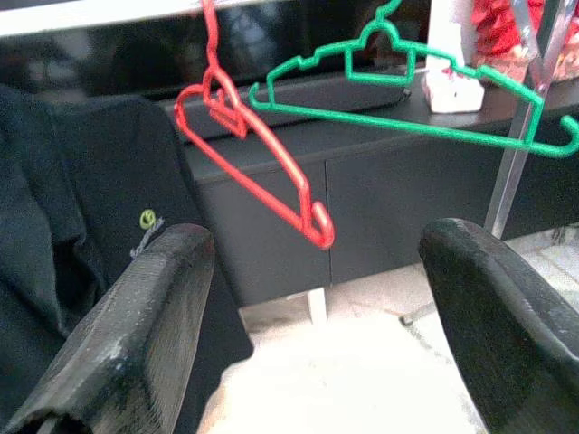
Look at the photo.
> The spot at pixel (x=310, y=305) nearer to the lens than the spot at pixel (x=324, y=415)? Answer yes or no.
no
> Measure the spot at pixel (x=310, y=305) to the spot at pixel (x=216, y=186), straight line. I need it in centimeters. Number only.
47.3
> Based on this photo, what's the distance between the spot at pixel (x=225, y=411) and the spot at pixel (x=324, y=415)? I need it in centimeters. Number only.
22.7
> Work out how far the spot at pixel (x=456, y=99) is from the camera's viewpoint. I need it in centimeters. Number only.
75.7
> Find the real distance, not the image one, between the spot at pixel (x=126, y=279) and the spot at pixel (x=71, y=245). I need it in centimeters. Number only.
39.6
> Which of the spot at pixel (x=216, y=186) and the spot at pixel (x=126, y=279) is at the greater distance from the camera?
spot at pixel (x=216, y=186)
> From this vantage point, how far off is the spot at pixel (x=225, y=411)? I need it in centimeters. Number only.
84.3
